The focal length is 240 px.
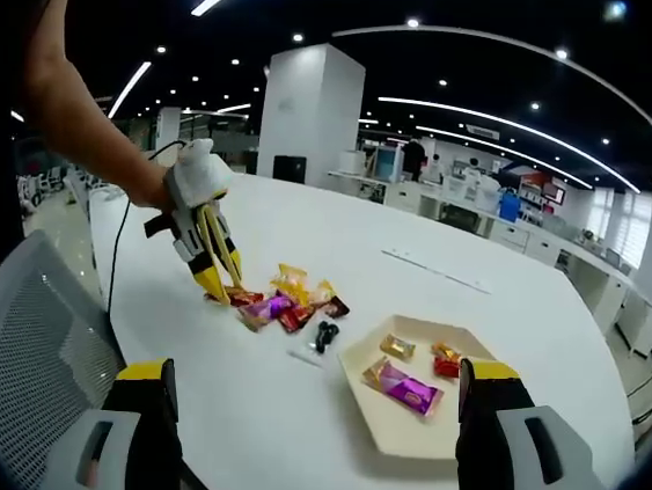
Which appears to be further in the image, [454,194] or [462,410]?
[454,194]

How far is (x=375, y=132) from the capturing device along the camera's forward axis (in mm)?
5851

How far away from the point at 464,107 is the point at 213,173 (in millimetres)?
5601

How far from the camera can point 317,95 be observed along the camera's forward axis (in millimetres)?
2644

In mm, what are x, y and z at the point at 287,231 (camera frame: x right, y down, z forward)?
(-103, -38, 657)

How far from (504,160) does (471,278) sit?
6.750 m

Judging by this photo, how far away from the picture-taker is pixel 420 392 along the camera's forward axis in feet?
0.654

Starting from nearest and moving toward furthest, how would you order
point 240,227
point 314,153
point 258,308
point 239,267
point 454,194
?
point 258,308 → point 239,267 → point 240,227 → point 454,194 → point 314,153

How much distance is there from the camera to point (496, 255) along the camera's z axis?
754mm

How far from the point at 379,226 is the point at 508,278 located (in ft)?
1.540

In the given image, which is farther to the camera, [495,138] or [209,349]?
[495,138]

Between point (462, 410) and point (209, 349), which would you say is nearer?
point (462, 410)

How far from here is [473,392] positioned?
6.8 centimetres

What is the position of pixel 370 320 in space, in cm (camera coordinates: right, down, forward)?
(6.5, 11.0, 34.3)

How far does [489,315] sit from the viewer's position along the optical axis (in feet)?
1.243

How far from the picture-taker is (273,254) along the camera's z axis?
511 mm

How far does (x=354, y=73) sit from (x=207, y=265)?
3.784 meters

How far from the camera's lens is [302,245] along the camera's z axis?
1.909ft

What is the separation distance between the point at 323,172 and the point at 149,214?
2.663 meters

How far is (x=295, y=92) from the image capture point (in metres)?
2.798

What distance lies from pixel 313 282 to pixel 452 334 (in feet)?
0.807

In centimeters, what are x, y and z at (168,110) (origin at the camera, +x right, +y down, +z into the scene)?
(-411.7, -363.5, 476.5)

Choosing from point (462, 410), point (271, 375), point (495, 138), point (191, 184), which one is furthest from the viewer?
point (495, 138)
